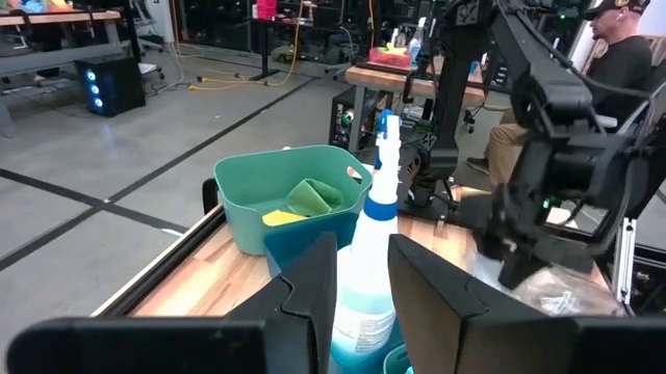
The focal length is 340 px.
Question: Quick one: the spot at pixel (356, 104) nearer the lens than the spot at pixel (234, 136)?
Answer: Yes

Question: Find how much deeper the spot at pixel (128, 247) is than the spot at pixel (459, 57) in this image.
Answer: ~3.8 ft

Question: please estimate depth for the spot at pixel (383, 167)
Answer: ~1.0 ft

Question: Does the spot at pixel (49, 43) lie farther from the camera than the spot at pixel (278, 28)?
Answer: No

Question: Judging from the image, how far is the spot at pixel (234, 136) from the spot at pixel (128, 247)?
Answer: ~4.8 ft

